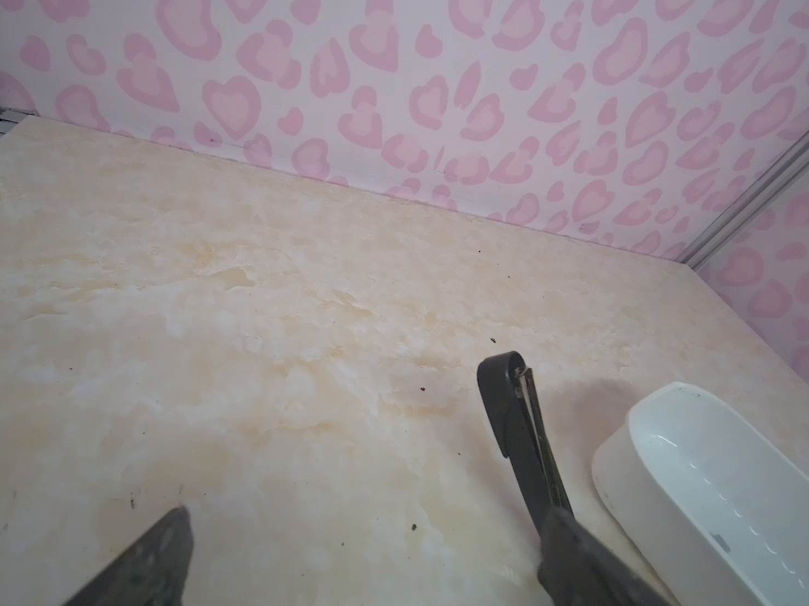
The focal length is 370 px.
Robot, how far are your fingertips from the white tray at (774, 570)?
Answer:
It's 18 in.
